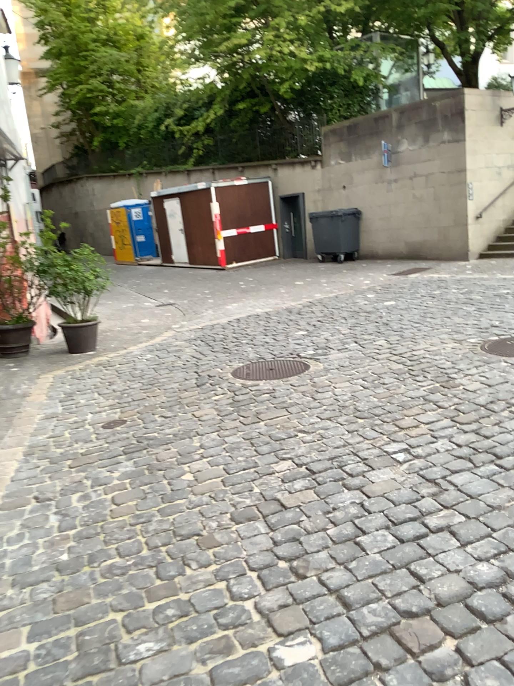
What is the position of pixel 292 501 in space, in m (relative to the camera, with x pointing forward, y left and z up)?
(2.80, -0.17, -0.79)

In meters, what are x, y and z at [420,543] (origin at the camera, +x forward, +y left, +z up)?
(2.35, -0.67, -0.84)

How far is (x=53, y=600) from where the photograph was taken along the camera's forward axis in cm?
224

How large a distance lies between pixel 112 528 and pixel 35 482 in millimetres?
829

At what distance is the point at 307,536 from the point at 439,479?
0.79 meters

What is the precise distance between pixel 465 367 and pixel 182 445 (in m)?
2.38

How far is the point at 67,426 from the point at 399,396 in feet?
7.98

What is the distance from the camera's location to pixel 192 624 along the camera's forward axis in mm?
2041

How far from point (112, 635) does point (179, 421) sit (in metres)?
2.11

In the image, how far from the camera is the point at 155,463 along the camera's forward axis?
3385 millimetres

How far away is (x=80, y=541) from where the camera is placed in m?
2.62

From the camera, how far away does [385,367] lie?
4797 millimetres

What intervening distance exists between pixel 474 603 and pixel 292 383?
2795 millimetres

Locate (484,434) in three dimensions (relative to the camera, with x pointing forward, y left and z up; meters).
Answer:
(3.31, -1.32, -0.54)

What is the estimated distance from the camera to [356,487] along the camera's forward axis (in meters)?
2.85

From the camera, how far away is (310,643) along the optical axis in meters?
1.89

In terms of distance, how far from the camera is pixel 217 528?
8.64 ft

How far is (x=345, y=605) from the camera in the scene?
204 cm
